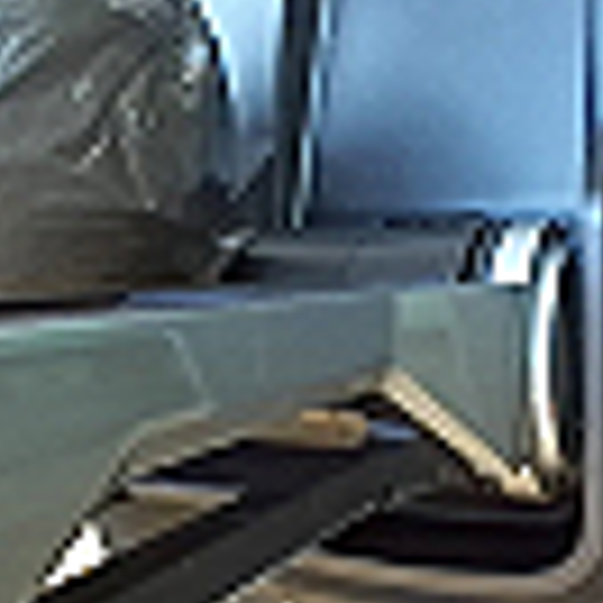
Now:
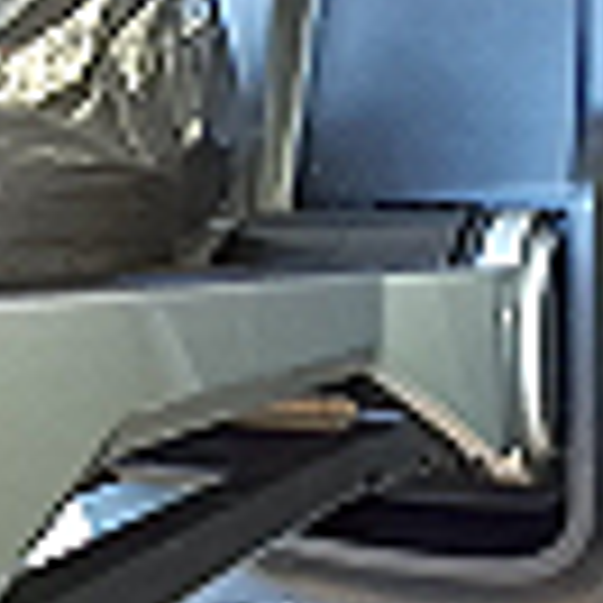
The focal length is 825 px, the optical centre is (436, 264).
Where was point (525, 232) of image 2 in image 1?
[533, 250]
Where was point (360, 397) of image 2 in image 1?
[374, 414]
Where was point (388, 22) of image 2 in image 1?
[395, 40]
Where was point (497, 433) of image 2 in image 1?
[510, 449]
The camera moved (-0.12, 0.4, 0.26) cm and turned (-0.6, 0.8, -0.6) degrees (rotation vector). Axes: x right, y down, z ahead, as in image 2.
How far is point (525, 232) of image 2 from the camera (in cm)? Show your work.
In image 1: (533, 250)
Lens distortion: small
Without the rotation = (533, 250) rotated by (0.6, -0.8, 0.6) degrees = (522, 242)
Parallax in y = 242 − 232 = 10 px
Pixels from centre = 242 − 264 = -22 px
Depth = (focal length × move down − pixels from centre × move ahead) / parallax = (825 × 0.4 − (-22) × 0.26) / 10 = (330 − (-5.72)) / 10 = 335.72 / 10 = 33.6 cm
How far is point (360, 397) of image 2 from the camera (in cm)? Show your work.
In image 1: (374, 414)
Lens distortion: small
Without the rotation = (374, 414) rotated by (0.6, -0.8, 0.6) degrees = (361, 405)
Parallax in y = 405 − 397 = 8 px, too small to triangulate
Depth by eye ≈ 28.5 cm
